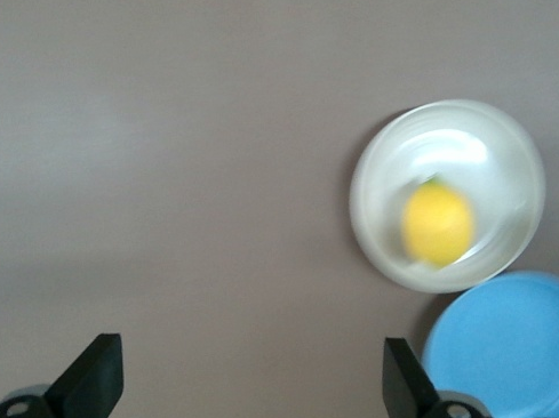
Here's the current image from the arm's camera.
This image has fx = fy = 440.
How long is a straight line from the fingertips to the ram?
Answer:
No ram in view, so I can't say.
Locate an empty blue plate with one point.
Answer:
517,346
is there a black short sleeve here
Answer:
No.
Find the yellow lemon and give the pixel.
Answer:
438,223
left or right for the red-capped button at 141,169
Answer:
This image doesn't seem to have a red-capped button in it.
